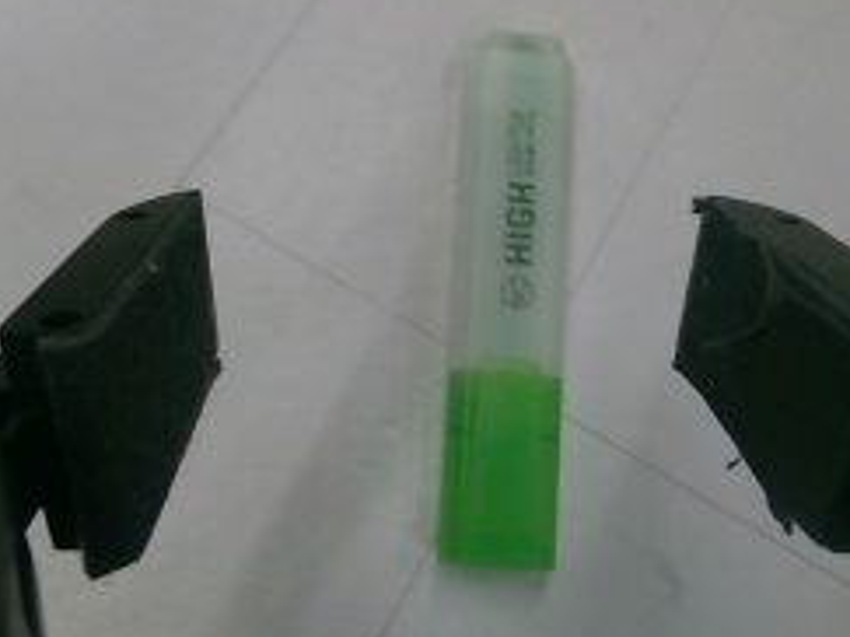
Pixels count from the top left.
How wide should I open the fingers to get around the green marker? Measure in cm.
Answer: About 2.5 cm
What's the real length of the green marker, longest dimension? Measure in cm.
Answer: About 12.5 cm
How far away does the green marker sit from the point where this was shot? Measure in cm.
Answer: About 15.8 cm
